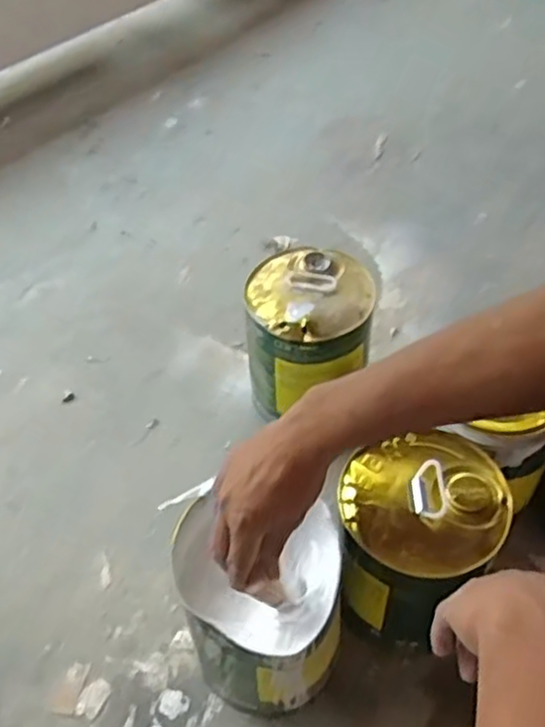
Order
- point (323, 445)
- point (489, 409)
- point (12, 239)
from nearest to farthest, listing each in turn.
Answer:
1. point (489, 409)
2. point (323, 445)
3. point (12, 239)

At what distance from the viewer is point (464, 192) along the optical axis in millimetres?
1403

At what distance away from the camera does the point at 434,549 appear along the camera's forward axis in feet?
2.121

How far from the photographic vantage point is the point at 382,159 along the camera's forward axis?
4.605 ft

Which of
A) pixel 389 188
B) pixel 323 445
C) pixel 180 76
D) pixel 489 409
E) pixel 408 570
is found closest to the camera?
pixel 489 409

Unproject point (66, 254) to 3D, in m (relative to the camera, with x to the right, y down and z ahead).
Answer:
(-0.359, -0.190, 1.239)

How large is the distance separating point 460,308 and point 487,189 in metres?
0.342

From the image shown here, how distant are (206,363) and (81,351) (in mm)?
200

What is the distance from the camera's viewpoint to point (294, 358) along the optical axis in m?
0.853

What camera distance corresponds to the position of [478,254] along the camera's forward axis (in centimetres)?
126.0

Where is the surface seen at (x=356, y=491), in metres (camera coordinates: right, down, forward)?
(0.083, 0.124, 0.686)

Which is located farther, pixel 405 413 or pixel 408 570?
pixel 408 570

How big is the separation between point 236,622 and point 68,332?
0.632 m

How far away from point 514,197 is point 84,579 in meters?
1.062

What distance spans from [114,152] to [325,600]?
3.930 ft

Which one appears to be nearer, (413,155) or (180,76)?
(413,155)

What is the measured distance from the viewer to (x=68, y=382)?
1060 mm

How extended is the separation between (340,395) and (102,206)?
0.912 meters

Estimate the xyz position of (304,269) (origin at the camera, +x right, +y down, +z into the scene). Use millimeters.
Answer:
(41, -120, 891)

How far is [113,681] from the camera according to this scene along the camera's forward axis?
78.1 centimetres

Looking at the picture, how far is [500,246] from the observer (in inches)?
49.13

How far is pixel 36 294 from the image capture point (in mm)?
1192

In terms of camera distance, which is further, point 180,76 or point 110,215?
point 180,76
